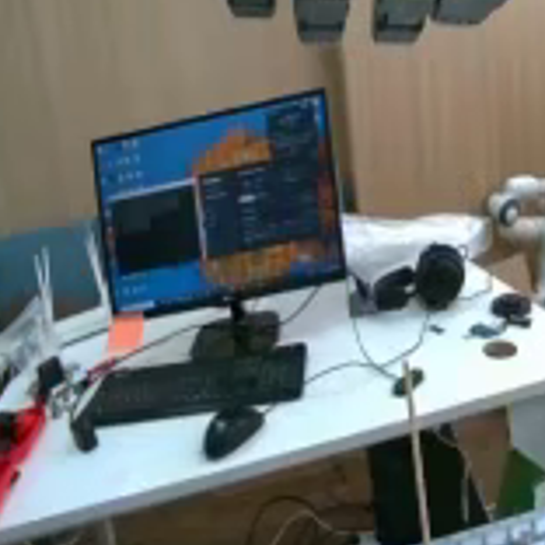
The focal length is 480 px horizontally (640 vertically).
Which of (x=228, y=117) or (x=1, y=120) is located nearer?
(x=228, y=117)

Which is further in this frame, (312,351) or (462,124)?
(462,124)

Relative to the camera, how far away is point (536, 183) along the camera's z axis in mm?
2524

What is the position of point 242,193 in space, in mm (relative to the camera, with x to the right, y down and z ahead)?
(-66, -135, 1080)

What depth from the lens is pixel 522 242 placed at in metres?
2.50

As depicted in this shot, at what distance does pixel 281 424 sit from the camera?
827 millimetres

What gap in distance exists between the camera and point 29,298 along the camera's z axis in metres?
2.66

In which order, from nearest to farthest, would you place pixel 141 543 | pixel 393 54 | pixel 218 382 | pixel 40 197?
pixel 218 382 → pixel 141 543 → pixel 393 54 → pixel 40 197

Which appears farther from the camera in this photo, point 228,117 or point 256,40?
point 256,40

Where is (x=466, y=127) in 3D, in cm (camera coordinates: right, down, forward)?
(107.8, -60.7, 257.1)

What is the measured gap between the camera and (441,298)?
1.04 meters

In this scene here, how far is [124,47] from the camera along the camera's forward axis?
264.5 cm

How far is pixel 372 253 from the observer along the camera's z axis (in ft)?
3.74

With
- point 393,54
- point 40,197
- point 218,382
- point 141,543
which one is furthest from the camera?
point 40,197

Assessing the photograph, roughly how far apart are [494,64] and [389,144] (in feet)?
2.25

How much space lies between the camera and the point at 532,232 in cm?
245.9

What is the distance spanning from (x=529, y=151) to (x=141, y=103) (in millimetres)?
2233

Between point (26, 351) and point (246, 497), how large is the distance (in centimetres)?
105.6

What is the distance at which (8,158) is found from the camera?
2.69 metres

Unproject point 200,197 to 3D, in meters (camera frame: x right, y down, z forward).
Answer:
(-0.162, -0.130, 1.092)

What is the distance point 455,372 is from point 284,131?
1.713 feet

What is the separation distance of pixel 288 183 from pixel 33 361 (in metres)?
0.70

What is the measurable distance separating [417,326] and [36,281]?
7.476 ft
